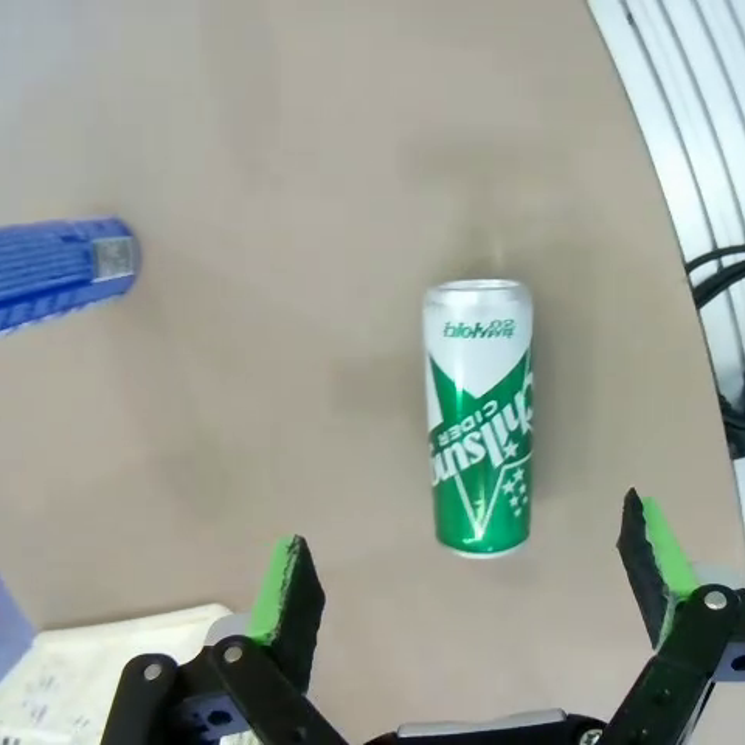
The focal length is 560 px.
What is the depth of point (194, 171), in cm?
27.8
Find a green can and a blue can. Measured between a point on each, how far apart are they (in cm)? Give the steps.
Green can: at (480, 416), depth: about 25.1 cm
Blue can: at (41, 280), depth: about 20.6 cm
Offset in the image plane: about 20.8 cm
Depth offset = 25.1 - 20.6 = 4.5 cm
Straight-line distance = sqrt(offset in the image plane^2 + depth offset^2) = sqrt(20.8^2 + 4.5^2) = 21.3 cm
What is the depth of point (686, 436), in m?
0.299
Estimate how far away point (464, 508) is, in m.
0.264
